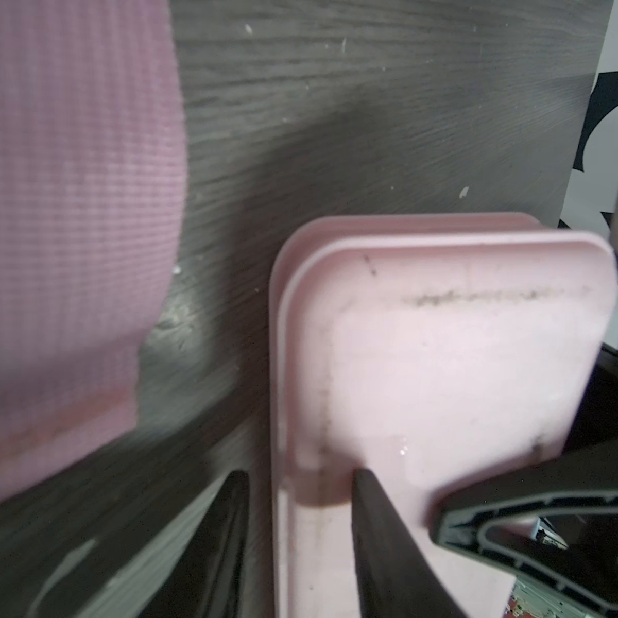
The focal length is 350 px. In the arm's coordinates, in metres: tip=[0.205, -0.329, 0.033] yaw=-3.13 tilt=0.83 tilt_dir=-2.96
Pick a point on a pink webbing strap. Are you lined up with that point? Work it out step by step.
Pink webbing strap: pixel (70, 121)
Spot straight below the gripper: (292, 496)
Error right in the picture ≈ -0.035 m
Error up in the picture ≈ 0.084 m
Picture right, in the arm's axes = (cos(yaw), sin(yaw)) = (cos(-3.13), sin(-3.13)) = (-1.000, -0.012)
Picture up, in the arm's axes = (-sin(yaw), cos(yaw)) = (0.012, -1.000)
Move = error right × picture right + error up × picture up = -0.035 × (-1.000, -0.012) + 0.084 × (0.012, -1.000) = (0.036, -0.084) m
Target = tip + move = (0.205, -0.329) + (0.036, -0.084) = (0.241, -0.413) m
Length of the move = √(0.036² + (-0.084)²) = 0.091 m
Lined up (within 0.02 m)? 0.091 ≥ 0.02, so no
